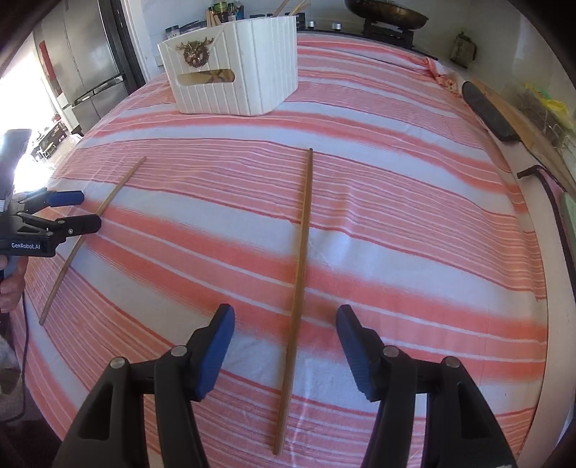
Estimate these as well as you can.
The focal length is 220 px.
**Question:** Which of the surface at (194,357) and the surface at (281,259) is at the front, depth-wise?
**Answer:** The surface at (194,357) is closer to the camera.

**Question:** What's the depth of the surface at (269,431) in this frame?
**Answer:** Roughly 9.2 cm.

**Question:** What's the depth to the surface at (378,84)?
**Answer:** Its depth is about 28.2 cm.

**Question:** I want the one farther from the camera, the surface at (301,189) or the surface at (361,360).
**Answer:** The surface at (301,189), I'd say.

**Question:** What depth does the camera see the surface at (295,264) at?
**Answer:** Its depth is about 14.1 cm.

**Question:** How far off is the surface at (378,84) from the surface at (194,357)?
**Answer:** I'd say 44.0 cm.

**Question:** Estimate the real-world distance between the surface at (301,189) and the surface at (269,431).
**Answer:** Roughly 16.9 cm in a straight line.

